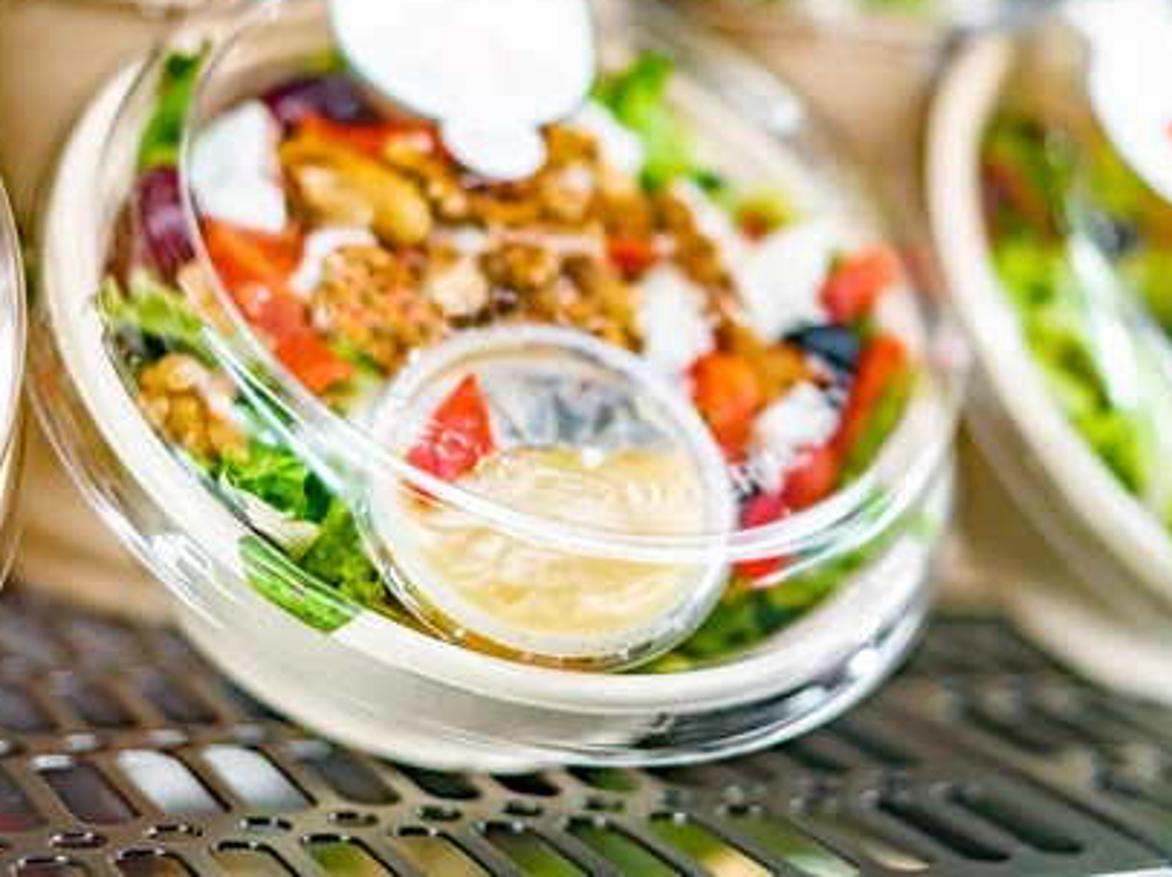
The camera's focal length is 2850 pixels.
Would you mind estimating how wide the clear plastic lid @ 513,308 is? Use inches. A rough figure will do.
6 inches

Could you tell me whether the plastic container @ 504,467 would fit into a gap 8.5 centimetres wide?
nope

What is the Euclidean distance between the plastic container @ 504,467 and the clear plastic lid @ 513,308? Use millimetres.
37 millimetres

